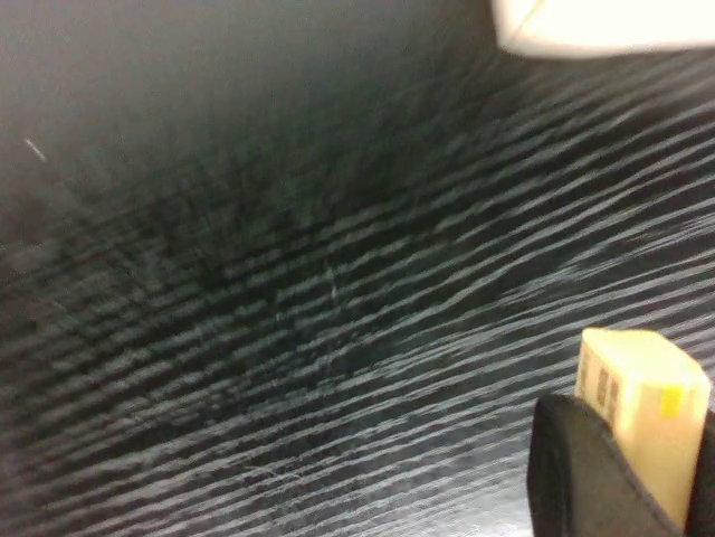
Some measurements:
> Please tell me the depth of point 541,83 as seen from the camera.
The estimated depth of point 541,83 from the camera is 18.9 cm.
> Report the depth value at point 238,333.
Measured from the camera, point 238,333 is 19.4 cm away.
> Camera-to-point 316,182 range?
In this image, the depth of point 316,182 is roughly 18.9 cm.
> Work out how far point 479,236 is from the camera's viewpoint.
The z-distance from the camera to point 479,236 is 19.2 cm.
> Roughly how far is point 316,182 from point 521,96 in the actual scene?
The Euclidean distance from point 316,182 to point 521,96 measures 6.1 cm.
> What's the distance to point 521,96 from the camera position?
The z-distance from the camera to point 521,96 is 18.8 cm.
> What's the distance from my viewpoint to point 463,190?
From the lens, point 463,190 is about 19.0 cm away.
